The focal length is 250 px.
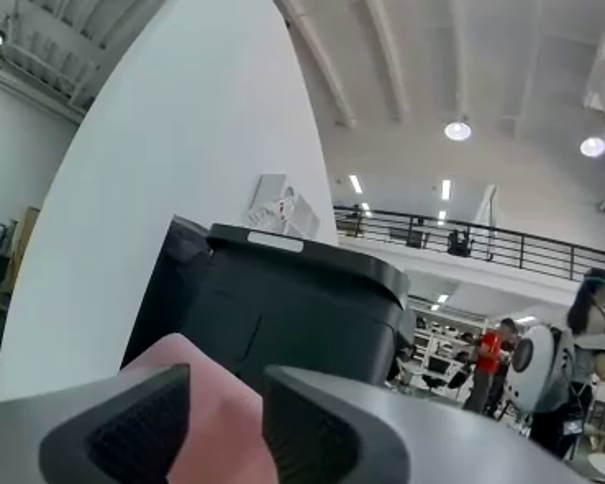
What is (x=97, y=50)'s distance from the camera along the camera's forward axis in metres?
1.51

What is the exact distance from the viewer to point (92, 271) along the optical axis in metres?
0.34

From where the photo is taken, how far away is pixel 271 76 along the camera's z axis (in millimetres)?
2191

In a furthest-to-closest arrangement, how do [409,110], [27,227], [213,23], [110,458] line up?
[409,110], [27,227], [213,23], [110,458]

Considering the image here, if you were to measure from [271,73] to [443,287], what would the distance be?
5.39 meters

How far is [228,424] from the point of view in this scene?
132mm

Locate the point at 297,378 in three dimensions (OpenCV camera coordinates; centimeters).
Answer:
(0.0, 4.8, 8.3)

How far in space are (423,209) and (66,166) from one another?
20.481ft

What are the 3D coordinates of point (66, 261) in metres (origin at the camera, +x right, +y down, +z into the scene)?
(-0.399, 0.034, 0.298)

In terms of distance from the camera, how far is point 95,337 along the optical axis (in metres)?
0.36

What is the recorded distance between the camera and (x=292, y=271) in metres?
0.53

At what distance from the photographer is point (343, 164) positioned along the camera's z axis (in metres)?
6.18

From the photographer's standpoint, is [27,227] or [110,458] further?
[27,227]

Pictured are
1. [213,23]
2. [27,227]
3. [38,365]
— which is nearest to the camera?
[38,365]

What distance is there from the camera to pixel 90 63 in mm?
1539

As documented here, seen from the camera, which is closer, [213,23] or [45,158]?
[213,23]

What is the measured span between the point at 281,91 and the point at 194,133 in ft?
7.45

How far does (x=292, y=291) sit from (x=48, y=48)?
354.1cm

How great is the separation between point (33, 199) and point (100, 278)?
3495 mm

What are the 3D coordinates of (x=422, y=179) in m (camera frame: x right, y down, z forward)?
(2.735, -1.374, 5.596)

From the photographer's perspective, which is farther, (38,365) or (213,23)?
(213,23)

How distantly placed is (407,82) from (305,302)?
5.65m

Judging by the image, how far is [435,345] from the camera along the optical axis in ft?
16.75
